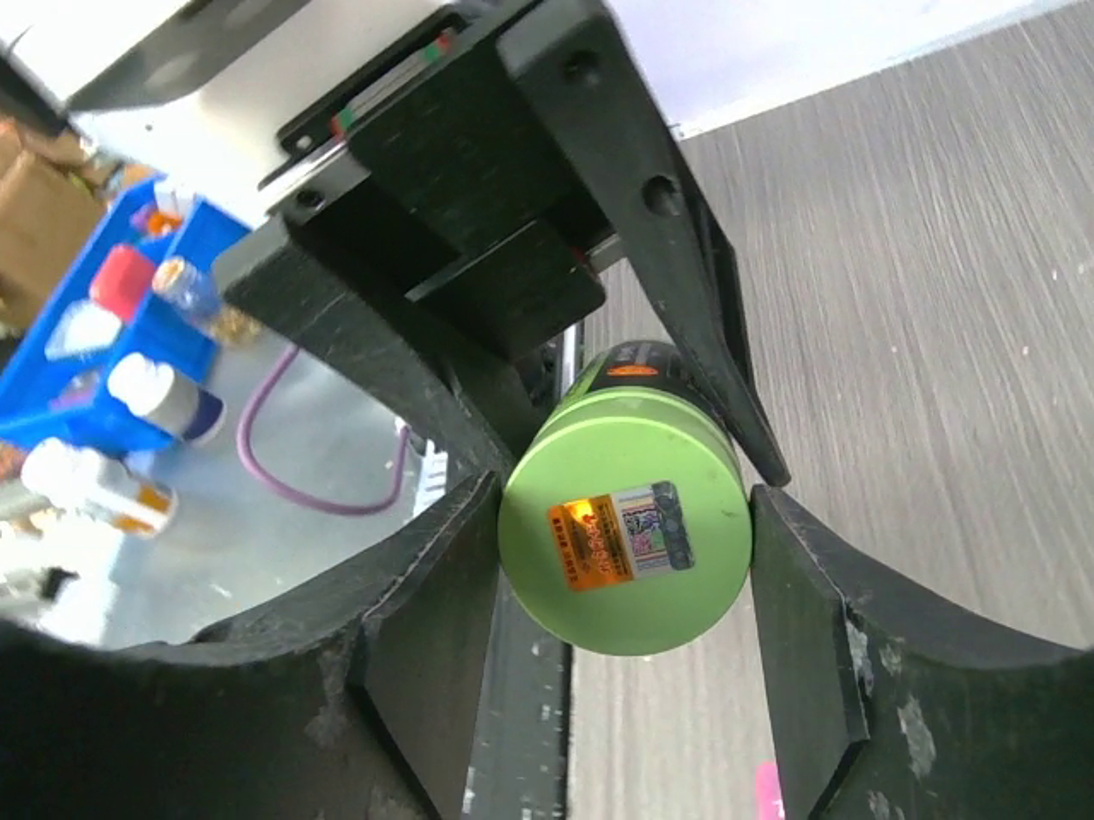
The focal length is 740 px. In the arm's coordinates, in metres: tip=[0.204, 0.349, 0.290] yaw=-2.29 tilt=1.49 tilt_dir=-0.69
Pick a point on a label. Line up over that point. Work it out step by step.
Label: pixel (619, 533)
Going straight down, the gripper lands at: (621, 496)
Gap right in the image ~ 0.001 m
Gap up in the image ~ -0.010 m
Image right, in the arm's axes = (cos(yaw), sin(yaw)) = (cos(-2.29), sin(-2.29)) = (-0.659, -0.752)
Image up, in the arm's axes = (-sin(yaw), cos(yaw)) = (0.752, -0.659)
Move = gap right * image right + gap up * image up = 0.001 * (-0.659, -0.752) + (-0.010) * (0.752, -0.659) = (-0.008, 0.006) m
New position = tip + move = (0.204, 0.349) + (-0.008, 0.006) = (0.196, 0.355) m
Length of the move = sqrt((-0.008)**2 + 0.006**2) = 0.010 m
Lined up before the move (within 0.02 m)? 0.010 < 0.02, so yes
